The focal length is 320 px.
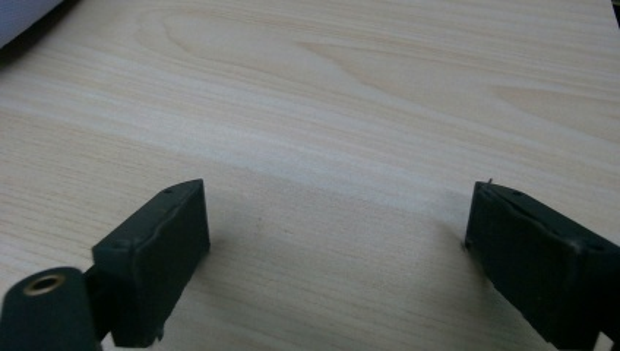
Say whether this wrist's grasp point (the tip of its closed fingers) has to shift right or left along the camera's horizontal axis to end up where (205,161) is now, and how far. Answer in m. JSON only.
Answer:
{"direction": "left", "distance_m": 0.047}

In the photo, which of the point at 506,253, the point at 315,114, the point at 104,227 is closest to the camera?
the point at 506,253

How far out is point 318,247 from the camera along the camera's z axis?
10.0 centimetres

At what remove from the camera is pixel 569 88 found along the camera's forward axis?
0.132 meters

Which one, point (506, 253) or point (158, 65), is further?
point (158, 65)

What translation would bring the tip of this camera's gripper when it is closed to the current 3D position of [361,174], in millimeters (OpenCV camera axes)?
(10, -7, 0)

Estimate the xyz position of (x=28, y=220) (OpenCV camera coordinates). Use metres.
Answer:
(-0.094, 0.015, 0.105)

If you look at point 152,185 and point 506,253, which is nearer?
point 506,253

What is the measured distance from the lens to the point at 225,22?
6.07 inches

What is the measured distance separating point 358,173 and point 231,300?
5.9cm

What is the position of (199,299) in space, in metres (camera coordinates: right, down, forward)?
(-0.032, 0.036, 0.093)

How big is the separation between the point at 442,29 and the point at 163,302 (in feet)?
0.520

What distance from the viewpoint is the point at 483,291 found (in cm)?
9.3

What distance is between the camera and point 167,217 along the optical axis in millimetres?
68

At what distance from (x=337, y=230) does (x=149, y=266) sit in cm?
5.8

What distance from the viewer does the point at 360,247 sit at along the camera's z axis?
0.100 m

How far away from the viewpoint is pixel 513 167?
114 mm

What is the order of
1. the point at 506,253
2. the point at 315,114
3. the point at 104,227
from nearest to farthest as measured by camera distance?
1. the point at 506,253
2. the point at 104,227
3. the point at 315,114

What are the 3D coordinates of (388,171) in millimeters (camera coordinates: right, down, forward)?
(28, -1, 113)

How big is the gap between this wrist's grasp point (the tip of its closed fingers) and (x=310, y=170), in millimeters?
12

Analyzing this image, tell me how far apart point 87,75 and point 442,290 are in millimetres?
163

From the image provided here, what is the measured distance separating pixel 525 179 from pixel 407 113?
0.157 feet

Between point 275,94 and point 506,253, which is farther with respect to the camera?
point 275,94

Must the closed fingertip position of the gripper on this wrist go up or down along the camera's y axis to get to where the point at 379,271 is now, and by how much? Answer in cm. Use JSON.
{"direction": "down", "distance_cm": 2.3}

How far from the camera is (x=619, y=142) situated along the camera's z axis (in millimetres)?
119

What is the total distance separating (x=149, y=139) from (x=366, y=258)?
91mm

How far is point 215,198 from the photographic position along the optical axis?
0.109 meters
